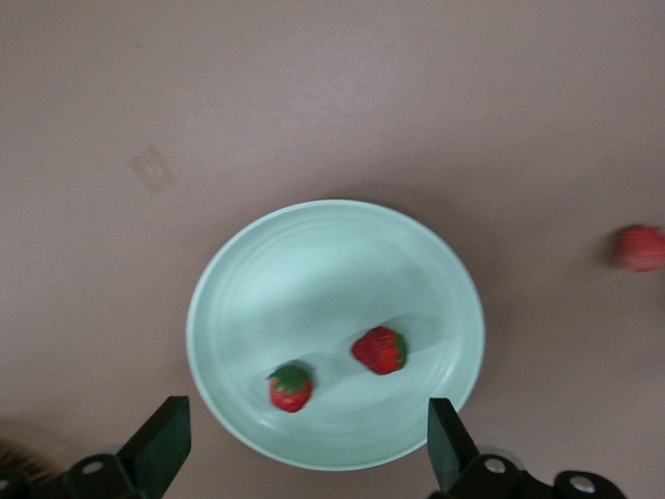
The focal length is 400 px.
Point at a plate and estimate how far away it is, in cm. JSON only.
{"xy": [311, 274], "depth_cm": 28.0}
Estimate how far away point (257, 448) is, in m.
0.286
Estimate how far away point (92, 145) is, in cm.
26.0
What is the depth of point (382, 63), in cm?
25.0
